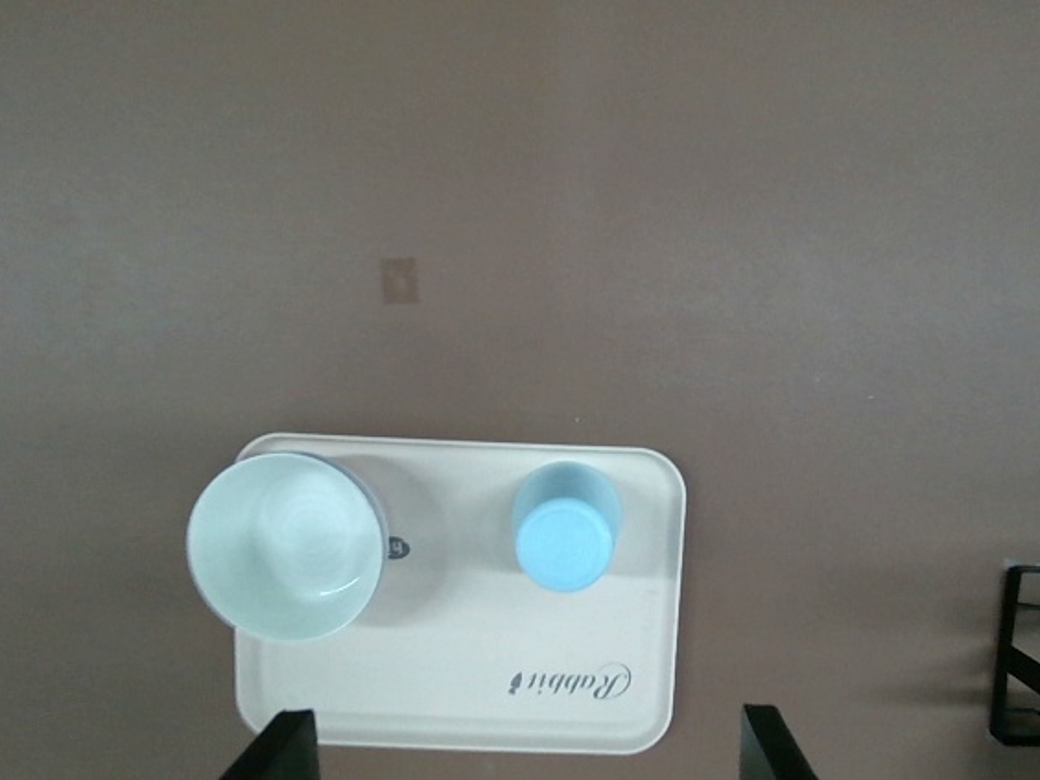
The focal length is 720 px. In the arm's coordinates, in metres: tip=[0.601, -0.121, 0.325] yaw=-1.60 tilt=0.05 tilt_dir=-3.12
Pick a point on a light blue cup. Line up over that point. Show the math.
Light blue cup: pixel (565, 506)
Where the gripper would land: (558, 498)
Gap right in the image ≈ 0.003 m
Gap up in the image ≈ -0.004 m
Image right, in the arm's axes = (cos(yaw), sin(yaw)) = (cos(-1.60), sin(-1.60)) = (-0.029, -1.000)
Image up, in the arm's axes = (-sin(yaw), cos(yaw)) = (1.000, -0.029)
Move = gap right × image right + gap up × image up = 0.003 × (-0.029, -1.000) + (-0.004) × (1.000, -0.029) = (-0.004, -0.003) m
Goal = tip + move = (0.601, -0.121) + (-0.004, -0.003) = (0.597, -0.124) m
Length of the move = √((-0.004)² + (-0.003)²) = 0.005 m
Already lined up (within 0.02 m)? 0.005 < 0.02, so yes
